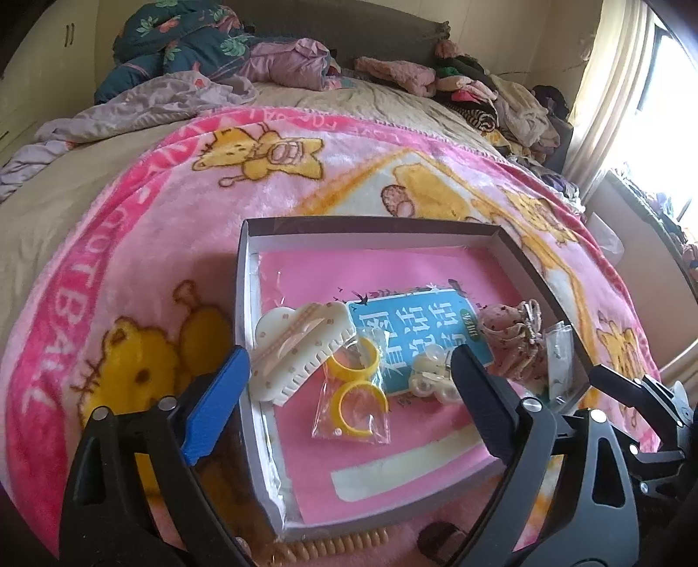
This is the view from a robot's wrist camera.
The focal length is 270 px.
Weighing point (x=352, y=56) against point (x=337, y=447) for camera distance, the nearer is point (x=337, y=447).
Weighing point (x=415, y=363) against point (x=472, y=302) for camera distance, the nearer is point (x=415, y=363).
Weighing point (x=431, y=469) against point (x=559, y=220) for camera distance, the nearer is point (x=431, y=469).
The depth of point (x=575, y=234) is 46.3 centimetres.
